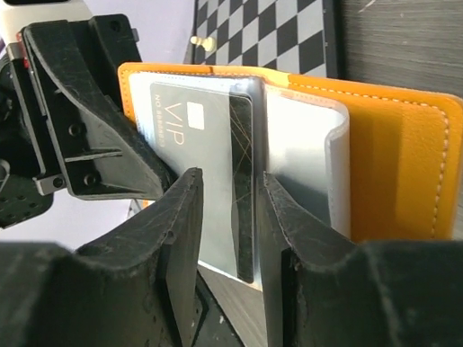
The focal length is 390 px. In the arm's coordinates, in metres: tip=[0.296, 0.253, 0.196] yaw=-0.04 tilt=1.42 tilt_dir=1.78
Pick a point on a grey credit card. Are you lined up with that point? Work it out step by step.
Grey credit card: pixel (201, 117)
Spot straight below the gripper: (239, 178)
Error right in the picture ≈ -0.005 m
Error up in the picture ≈ 0.025 m
Picture right, in the arm's axes = (cos(yaw), sin(yaw)) = (cos(-0.04), sin(-0.04)) = (0.999, -0.040)
Picture up, in the arm's axes = (-sin(yaw), cos(yaw)) = (0.040, 0.999)
Move = error right × picture right + error up × picture up = -0.005 × (0.999, -0.040) + 0.025 × (0.040, 0.999) = (-0.004, 0.025) m
New position = tip + move = (0.296, 0.253) + (-0.004, 0.025) = (0.292, 0.278) m
Distance to move = √((-0.004)² + 0.025²) = 0.025 m
Lined up (within 0.02 m)? 0.025 ≥ 0.02, so no
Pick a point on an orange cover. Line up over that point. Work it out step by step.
Orange cover: pixel (407, 136)
Spot straight below the gripper: (239, 178)
Error right in the picture ≈ 0.060 m
Error up in the picture ≈ 0.002 m
Picture right, in the arm's axes = (cos(yaw), sin(yaw)) = (cos(-0.04), sin(-0.04)) = (0.999, -0.040)
Picture up, in the arm's axes = (-sin(yaw), cos(yaw)) = (0.040, 0.999)
Move = error right × picture right + error up × picture up = 0.060 × (0.999, -0.040) + 0.002 × (0.040, 0.999) = (0.060, 0.000) m
New position = tip + move = (0.296, 0.253) + (0.060, 0.000) = (0.356, 0.253) m
Distance to move = √(0.060² + 0.000²) = 0.060 m
Lined up to begin with (within 0.02 m)? 0.060 ≥ 0.02, so no
